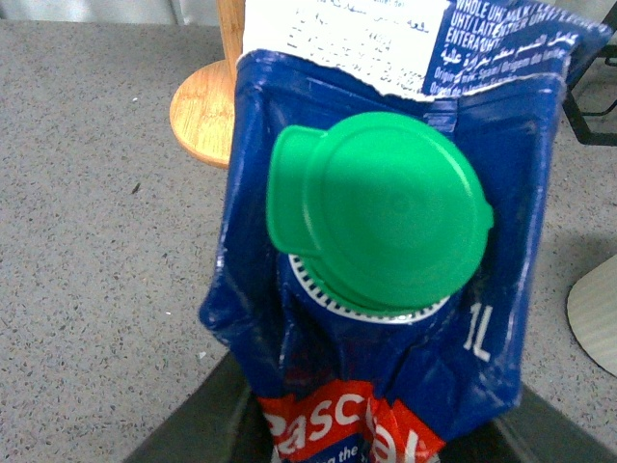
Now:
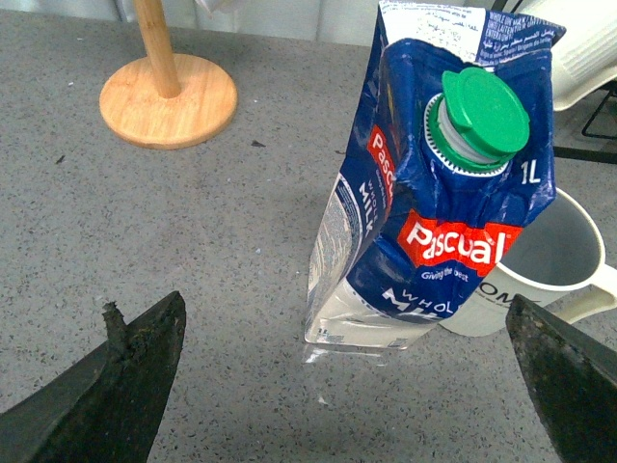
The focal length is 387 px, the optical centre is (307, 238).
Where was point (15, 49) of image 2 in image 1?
[73, 65]
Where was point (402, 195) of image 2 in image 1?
moved
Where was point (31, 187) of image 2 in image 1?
[109, 223]
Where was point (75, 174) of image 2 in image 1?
[154, 204]
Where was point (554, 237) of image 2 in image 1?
out of view
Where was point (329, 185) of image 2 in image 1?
hidden
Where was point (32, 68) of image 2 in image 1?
[92, 85]
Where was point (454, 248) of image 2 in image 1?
moved
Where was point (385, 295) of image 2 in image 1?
out of view
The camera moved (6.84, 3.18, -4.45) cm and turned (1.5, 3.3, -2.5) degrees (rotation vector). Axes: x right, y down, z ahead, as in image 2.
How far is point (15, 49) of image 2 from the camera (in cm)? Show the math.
Match in image 1: (73, 65)
Lens distortion: small
Without the rotation = (73, 65) rotated by (-1.5, -3.3, 2.5) degrees = (52, 60)
Parallax in x = 52 - 15 = 37 px
Pixels from centre = 52 - 307 = -255 px
Depth = (focal length · move right - pixels from centre · move ahead) / parallax = (387 · 6.84 - (-255) · (-4.45)) / 37 = (2647.08 - 1134.75) / 37 = 1512.33 / 37 = 40.9 cm
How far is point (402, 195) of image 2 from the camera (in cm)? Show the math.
Match in image 1: it moved, so can't triangulate
Depth ≈ 12.0 cm
